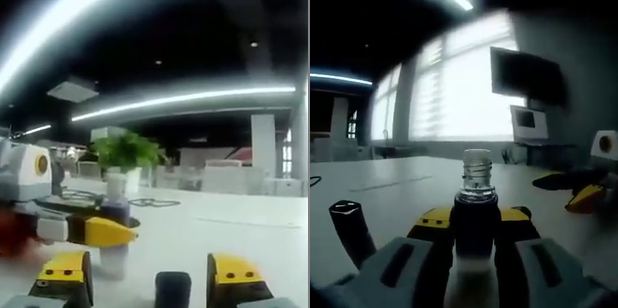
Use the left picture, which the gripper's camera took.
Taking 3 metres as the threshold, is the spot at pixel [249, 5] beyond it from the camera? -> No
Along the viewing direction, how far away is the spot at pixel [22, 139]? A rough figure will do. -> 5.0 metres
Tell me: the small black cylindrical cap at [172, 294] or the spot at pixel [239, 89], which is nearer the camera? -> The small black cylindrical cap at [172, 294]
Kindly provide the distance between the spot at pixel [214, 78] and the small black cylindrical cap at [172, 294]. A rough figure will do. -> 4.1 metres
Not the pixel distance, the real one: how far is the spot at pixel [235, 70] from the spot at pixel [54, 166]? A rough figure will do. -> 3.6 metres
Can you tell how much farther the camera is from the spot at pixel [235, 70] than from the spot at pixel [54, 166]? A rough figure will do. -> 2.7 metres
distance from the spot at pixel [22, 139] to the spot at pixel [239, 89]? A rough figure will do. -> 5.8 metres
